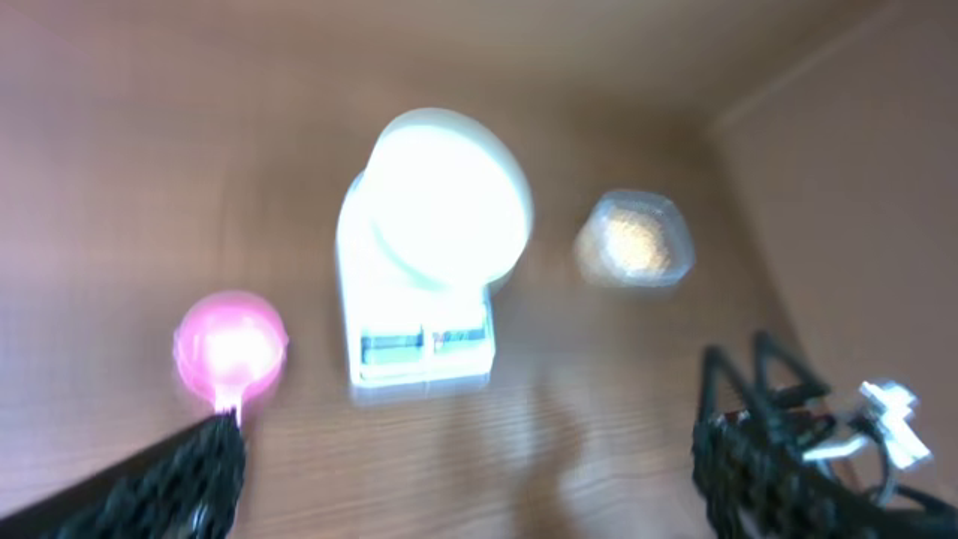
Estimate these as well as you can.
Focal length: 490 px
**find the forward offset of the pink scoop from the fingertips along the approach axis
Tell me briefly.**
About 24.7 centimetres, forward only.

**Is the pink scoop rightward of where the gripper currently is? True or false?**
false

